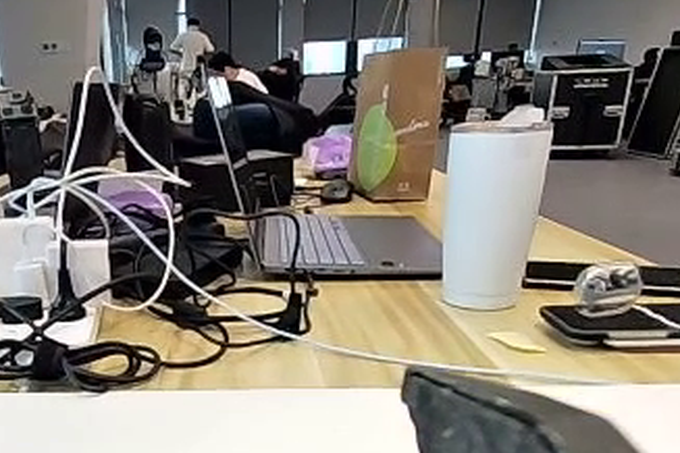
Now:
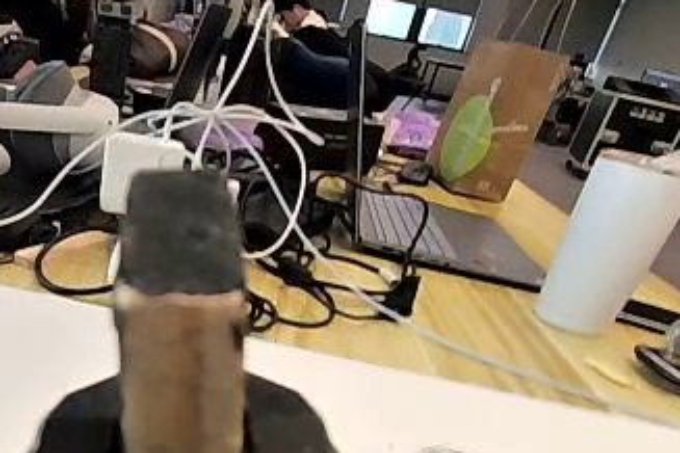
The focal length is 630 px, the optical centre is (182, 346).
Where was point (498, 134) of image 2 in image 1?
[401, 136]
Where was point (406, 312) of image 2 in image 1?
[297, 329]
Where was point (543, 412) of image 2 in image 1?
hidden
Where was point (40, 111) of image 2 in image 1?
out of view
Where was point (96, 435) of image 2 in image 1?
on the gripper
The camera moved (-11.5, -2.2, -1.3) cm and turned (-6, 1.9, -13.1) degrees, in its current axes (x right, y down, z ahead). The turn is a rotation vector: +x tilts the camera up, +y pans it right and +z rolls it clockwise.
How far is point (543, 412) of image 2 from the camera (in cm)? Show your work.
Same point in image 1: hidden, so can't triangulate
Estimated depth ≈ 46.7 cm
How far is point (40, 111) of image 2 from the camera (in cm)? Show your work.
Same point in image 1: out of view, so can't triangulate
Estimated depth ≈ 66.1 cm
